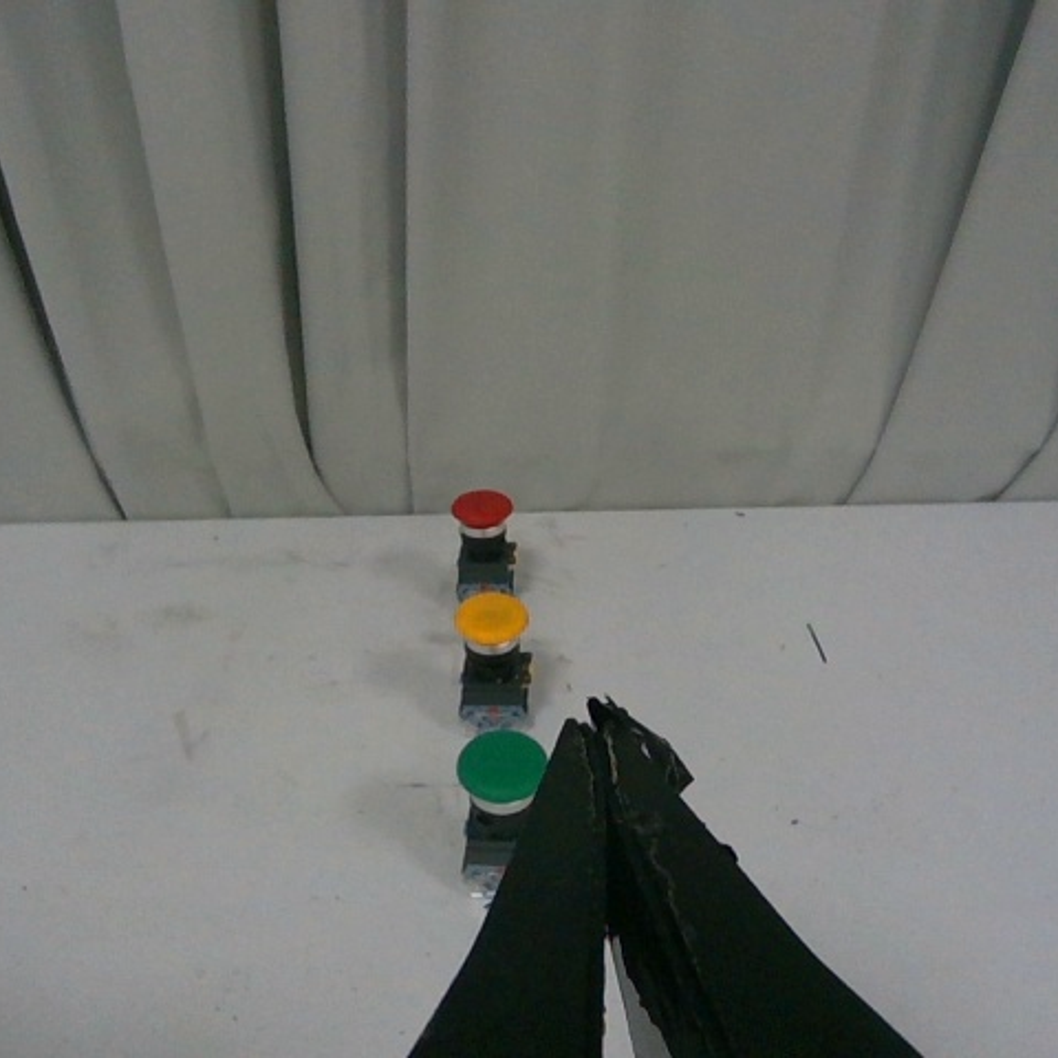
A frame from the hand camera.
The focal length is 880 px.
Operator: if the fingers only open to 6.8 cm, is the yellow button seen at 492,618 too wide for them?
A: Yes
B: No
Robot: B
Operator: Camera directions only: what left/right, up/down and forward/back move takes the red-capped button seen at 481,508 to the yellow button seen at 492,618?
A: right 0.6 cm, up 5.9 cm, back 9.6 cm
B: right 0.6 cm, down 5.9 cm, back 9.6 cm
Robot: B
